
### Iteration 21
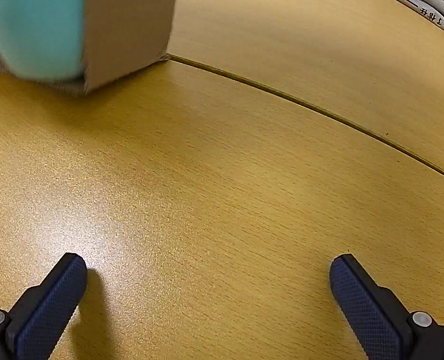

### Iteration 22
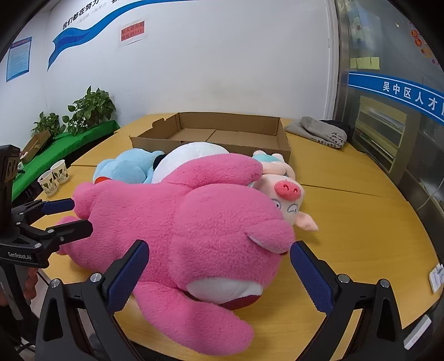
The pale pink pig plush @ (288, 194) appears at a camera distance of 9 in.
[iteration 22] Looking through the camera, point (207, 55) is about 33 in away.
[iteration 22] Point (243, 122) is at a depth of 26 in.
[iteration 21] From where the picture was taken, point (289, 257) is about 5 in away.
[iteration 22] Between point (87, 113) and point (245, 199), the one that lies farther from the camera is point (87, 113).
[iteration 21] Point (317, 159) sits 6 in from the camera.
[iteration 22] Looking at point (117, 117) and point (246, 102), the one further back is point (117, 117).
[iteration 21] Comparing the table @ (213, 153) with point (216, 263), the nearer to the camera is point (216, 263).
